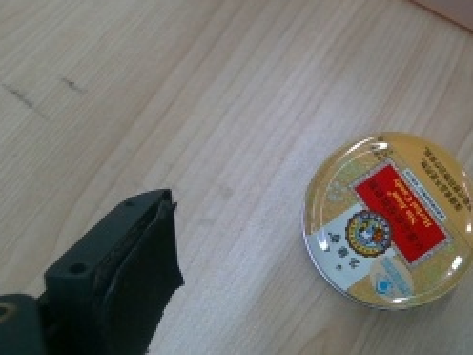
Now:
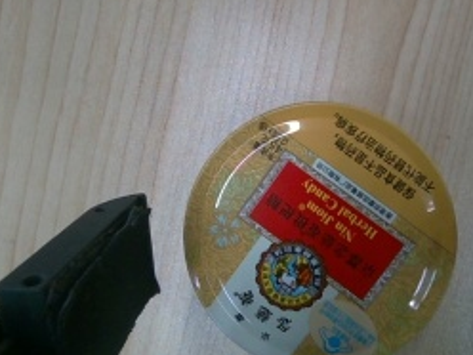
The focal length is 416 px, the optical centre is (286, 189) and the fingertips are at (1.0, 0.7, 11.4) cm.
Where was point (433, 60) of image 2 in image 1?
out of view
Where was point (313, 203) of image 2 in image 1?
[397, 193]
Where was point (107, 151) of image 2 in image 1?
[259, 130]
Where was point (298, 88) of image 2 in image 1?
[400, 128]
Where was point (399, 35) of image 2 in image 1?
[469, 125]
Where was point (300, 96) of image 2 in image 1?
[403, 131]
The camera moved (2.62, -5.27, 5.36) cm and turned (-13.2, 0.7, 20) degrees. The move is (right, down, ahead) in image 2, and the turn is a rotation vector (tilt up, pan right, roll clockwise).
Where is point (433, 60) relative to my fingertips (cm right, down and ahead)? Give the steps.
In image 1: out of view, so can't triangulate
Estimated depth ≈ 12.6 cm
Right of the camera = (x - centre x) * depth / focal length = (433 - 286) * 12.6 / 416 = 4.5 cm
Down from the camera = (y - centre y) * depth / focal length = (60 - 189) * 12.6 / 416 = -3.9 cm
From the fingertips = (right, down, depth) - fingertips = (4.5, -3.9, 12.6) - (1.0, 0.7, 11.4) = (3.5, -4.6, 1.2) cm
Between the fingers? no
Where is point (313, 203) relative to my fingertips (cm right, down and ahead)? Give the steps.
In image 1: (397, 193)
Lens distortion: small
Corrected for the turn = (397, 193) rotated by (13.2, -0.7, -20) degrees = (373, 59)
Disparity in y = 59 - 203 = -144 px
Pixels from centre = 59 - 189 = -130 px
Depth = (focal length * move down - pixels from centre * move ahead) / disparity = (416 * (-5.27) - (-130) * 5.36) / (-144) = (-2192.32 - (-696.8)) / (-144) = -1495.52 / (-144) = 10.4 cm
Right of the camera = (x - centre x) * depth / focal length = (313 - 286) * 10.4 / 416 = 0.7 cm
Down from the camera = (y - centre y) * depth / focal length = (203 - 189) * 10.4 / 416 = 0.3 cm
From the fingertips = (right, down, depth) - fingertips = (0.7, 0.3, 10.4) - (1.0, 0.7, 11.4) = (-0.3, -0.4, -1.0) cm
Between the fingers? yes
